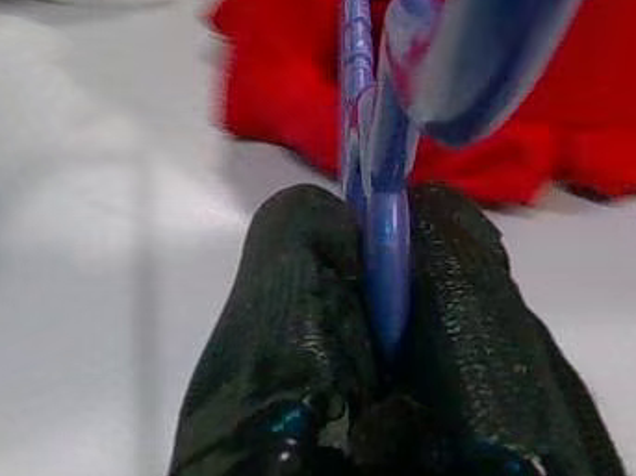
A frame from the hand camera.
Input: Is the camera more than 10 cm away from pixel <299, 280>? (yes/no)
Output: No
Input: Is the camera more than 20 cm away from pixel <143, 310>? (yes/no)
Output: Yes
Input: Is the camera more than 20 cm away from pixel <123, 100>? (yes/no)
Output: Yes
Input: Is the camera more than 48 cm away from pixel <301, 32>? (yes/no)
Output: No
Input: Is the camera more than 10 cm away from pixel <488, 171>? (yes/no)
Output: Yes
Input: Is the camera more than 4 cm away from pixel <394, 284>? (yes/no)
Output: Yes
